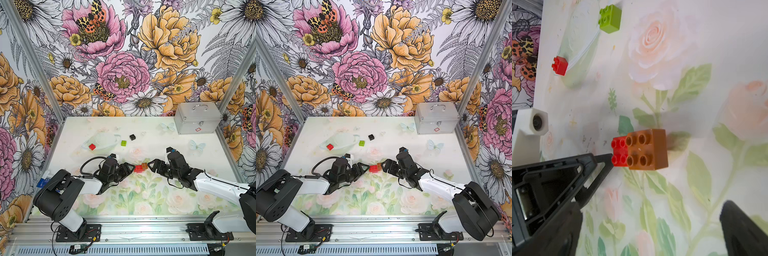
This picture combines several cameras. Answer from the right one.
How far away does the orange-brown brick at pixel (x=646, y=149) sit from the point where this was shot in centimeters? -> Around 18 cm
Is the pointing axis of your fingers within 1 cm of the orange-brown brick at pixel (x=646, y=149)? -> No
